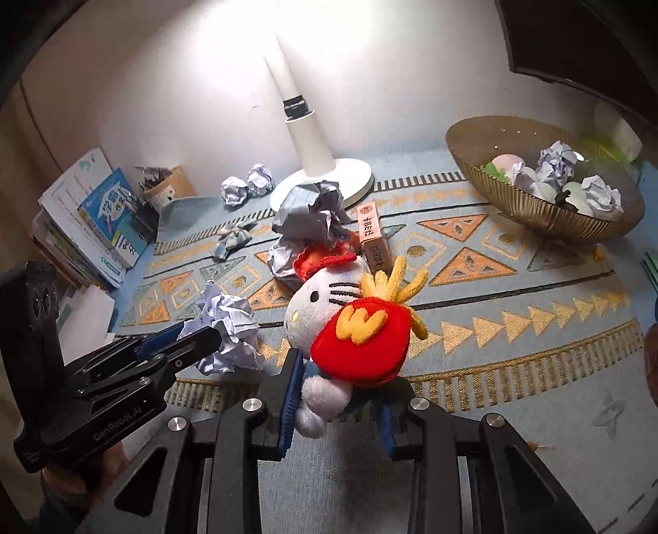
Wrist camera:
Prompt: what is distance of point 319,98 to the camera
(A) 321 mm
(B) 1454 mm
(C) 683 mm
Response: (A) 321 mm

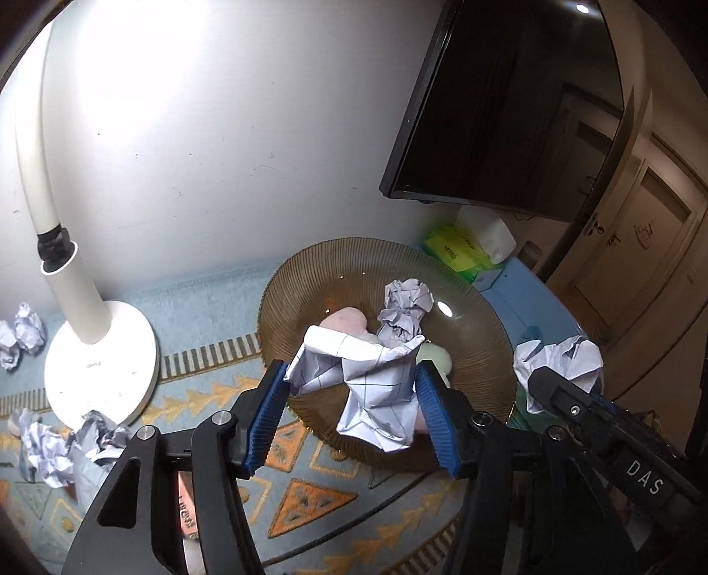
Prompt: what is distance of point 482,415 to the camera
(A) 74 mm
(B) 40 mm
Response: (A) 74 mm

